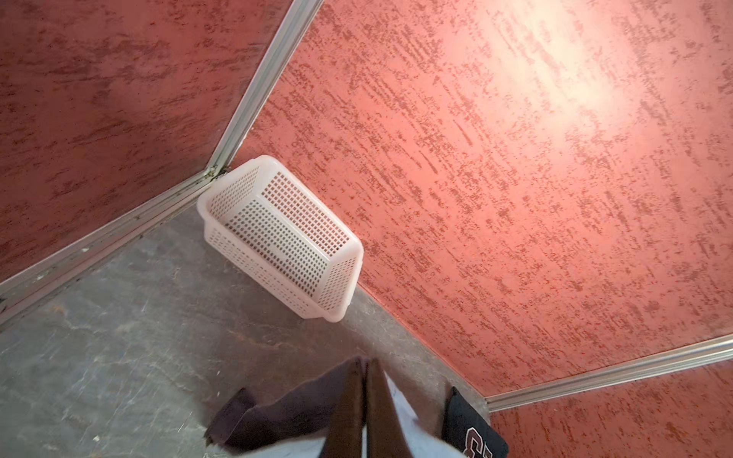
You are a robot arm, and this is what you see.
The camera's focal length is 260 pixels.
[request] What's the white perforated basket's width in m?
[reply] 0.253 meters.
[request] Figure out the length of the white perforated basket. Measure in m.
[reply] 0.359 meters.
